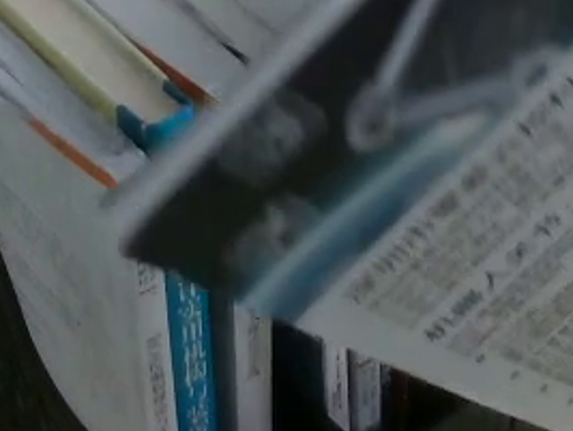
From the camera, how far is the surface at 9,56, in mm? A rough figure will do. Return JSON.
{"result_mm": 423}

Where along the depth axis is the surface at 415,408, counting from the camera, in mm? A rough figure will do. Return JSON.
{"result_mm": 575}

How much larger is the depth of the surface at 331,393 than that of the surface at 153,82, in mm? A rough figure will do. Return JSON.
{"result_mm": 118}

